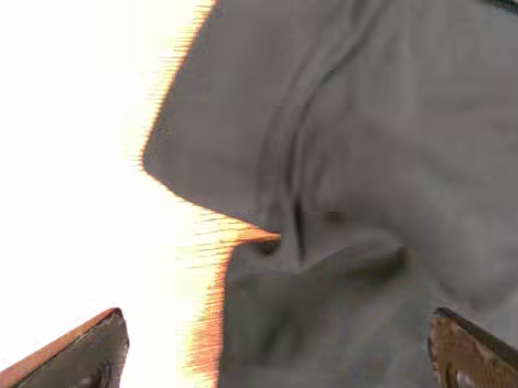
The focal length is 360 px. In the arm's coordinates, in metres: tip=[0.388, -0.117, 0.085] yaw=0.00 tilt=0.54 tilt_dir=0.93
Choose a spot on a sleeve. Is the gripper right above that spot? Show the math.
Sleeve: at (226, 127)
Where the gripper would land: (216, 258)
Error right in the image ≈ 0.004 m
Error up in the image ≈ 0.068 m
Image right, in the arm's axes = (cos(yaw), sin(yaw)) = (cos(0.00), sin(0.00)) = (1.000, 0.000)
Image up, in the arm's axes = (-sin(yaw), cos(yaw)) = (0.000, 1.000)
Move = error right · image right + error up · image up = 0.004 · (1.000, 0.000) + 0.068 · (0.000, 1.000) = (0.004, 0.068) m
Goal = tip + move = (0.388, -0.117) + (0.004, 0.068) = (0.392, -0.049) m
Distance to move = √(0.004² + 0.068²) = 0.068 m
Lined up (within 0.02 m)? 0.068 ≥ 0.02, so no
